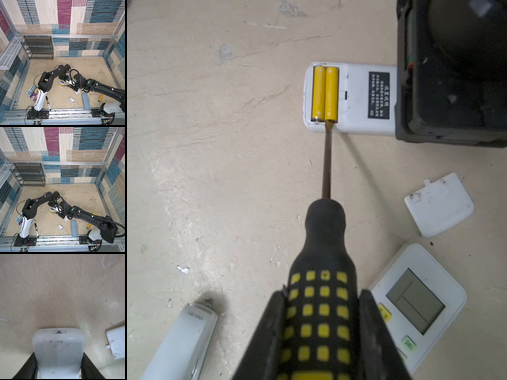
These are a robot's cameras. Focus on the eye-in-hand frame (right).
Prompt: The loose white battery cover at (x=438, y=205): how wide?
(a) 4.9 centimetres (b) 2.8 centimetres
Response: (a) 4.9 centimetres

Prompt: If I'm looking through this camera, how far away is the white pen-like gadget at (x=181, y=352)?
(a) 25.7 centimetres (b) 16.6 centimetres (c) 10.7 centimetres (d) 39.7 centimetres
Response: (b) 16.6 centimetres

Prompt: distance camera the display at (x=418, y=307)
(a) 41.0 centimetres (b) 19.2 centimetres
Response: (b) 19.2 centimetres

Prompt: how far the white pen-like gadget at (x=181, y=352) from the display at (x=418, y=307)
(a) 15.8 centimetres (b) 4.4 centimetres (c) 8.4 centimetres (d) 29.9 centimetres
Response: (a) 15.8 centimetres

